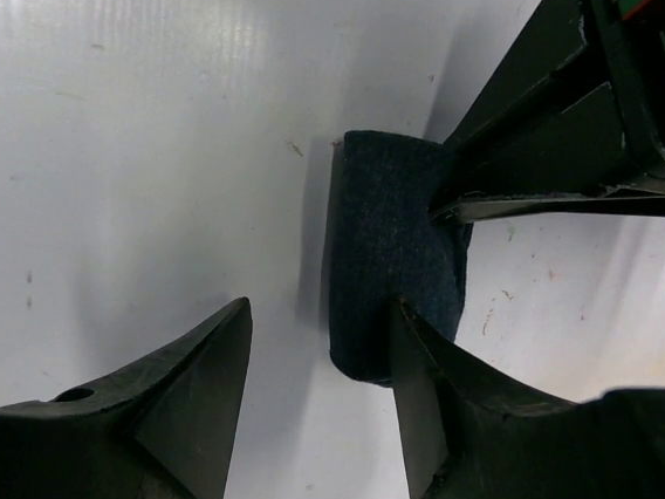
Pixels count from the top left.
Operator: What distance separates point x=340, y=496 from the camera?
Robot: 8.4 in
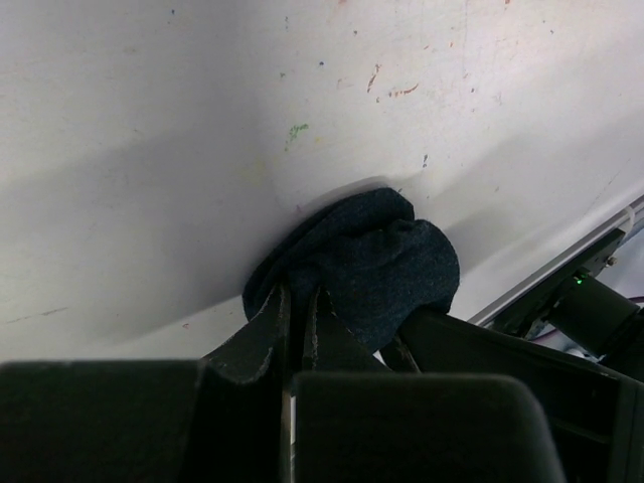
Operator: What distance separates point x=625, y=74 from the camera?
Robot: 9.0 in
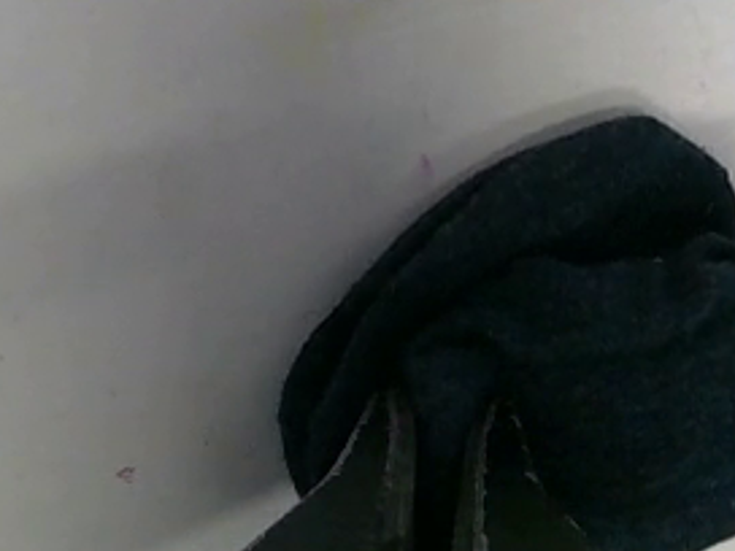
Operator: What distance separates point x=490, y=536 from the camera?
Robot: 3.6 in
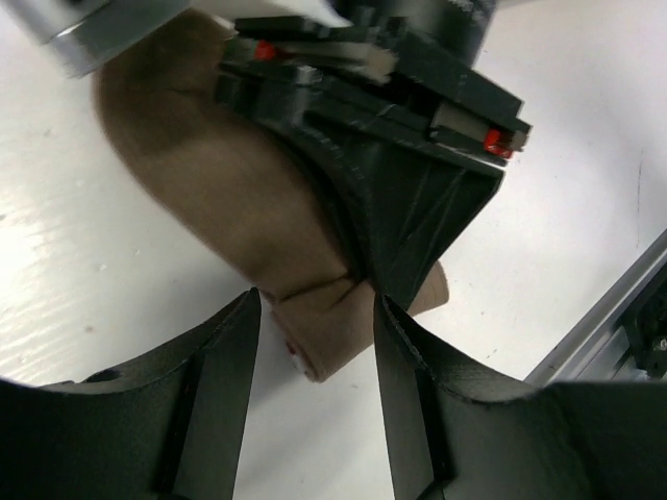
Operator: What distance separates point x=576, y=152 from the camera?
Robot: 13.3 in
